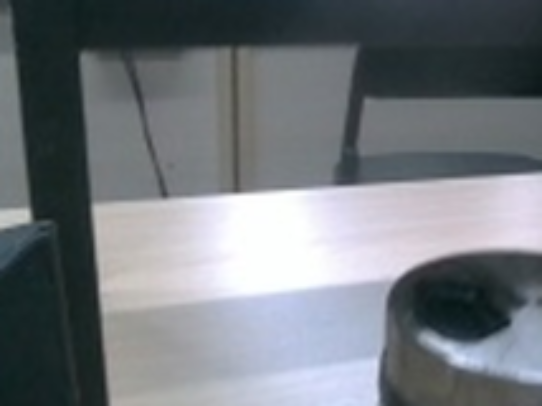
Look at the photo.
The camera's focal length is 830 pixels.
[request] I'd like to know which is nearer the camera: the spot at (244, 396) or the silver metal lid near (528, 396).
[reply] the silver metal lid near (528, 396)
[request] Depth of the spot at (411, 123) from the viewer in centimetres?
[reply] 176.4 centimetres
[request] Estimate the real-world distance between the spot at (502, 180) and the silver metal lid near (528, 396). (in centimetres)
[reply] 57.6 centimetres
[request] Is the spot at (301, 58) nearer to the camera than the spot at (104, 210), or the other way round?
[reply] the spot at (104, 210)
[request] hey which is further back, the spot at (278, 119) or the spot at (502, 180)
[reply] the spot at (278, 119)
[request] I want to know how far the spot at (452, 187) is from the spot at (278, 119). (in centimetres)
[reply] 106.2 centimetres
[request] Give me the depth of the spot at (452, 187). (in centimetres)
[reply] 67.0 centimetres
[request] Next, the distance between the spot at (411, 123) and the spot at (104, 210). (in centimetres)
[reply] 124.0 centimetres
